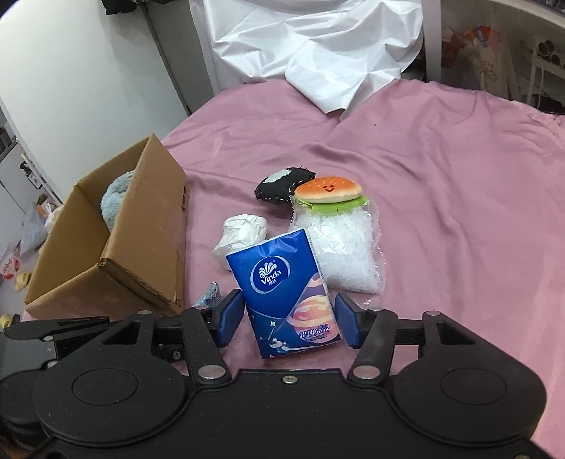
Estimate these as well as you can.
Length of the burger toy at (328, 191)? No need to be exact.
2 inches
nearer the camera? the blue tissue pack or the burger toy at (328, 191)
the blue tissue pack
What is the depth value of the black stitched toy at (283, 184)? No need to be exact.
9 inches
